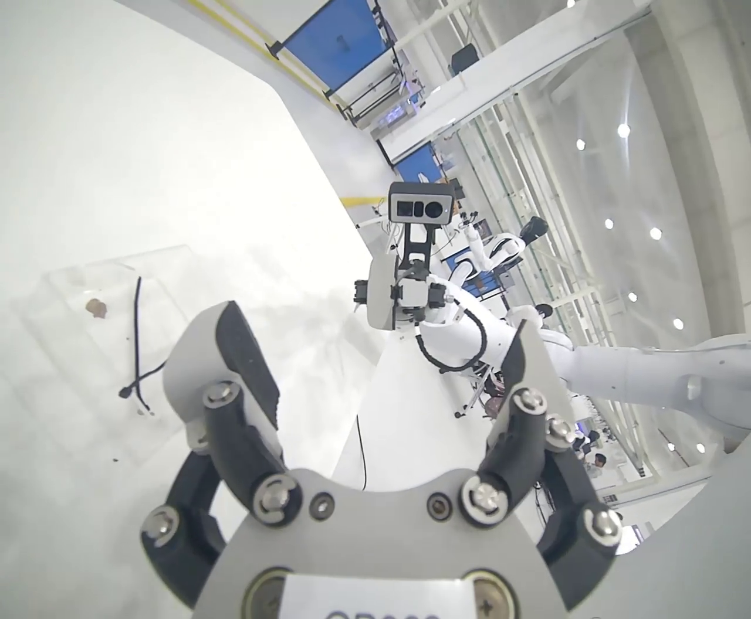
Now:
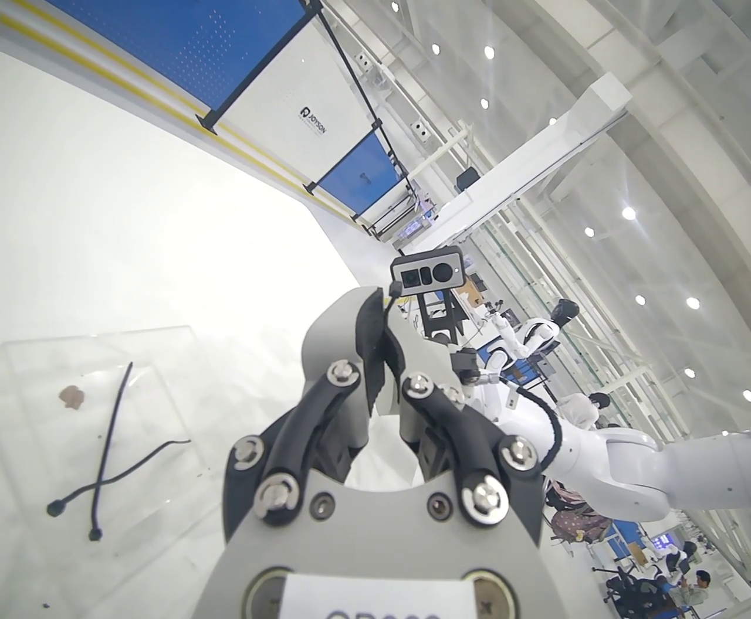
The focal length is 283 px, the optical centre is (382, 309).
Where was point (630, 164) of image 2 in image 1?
[637, 75]
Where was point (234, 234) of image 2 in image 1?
[202, 131]
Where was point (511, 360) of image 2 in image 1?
[476, 271]
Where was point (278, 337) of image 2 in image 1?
[260, 248]
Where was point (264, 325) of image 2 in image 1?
[246, 236]
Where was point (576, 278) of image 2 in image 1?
[555, 194]
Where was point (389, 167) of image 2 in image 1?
[373, 30]
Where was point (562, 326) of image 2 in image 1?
[529, 242]
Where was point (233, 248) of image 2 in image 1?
[203, 148]
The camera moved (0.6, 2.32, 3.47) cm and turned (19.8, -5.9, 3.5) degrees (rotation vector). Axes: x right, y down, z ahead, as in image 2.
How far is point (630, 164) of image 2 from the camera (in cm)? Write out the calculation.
In image 1: (637, 75)
Lens distortion: too large to triangulate
Depth ~ 352.7 cm
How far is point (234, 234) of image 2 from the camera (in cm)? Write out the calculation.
In image 1: (202, 131)
Lens distortion: too large to triangulate
Depth ~ 37.8 cm
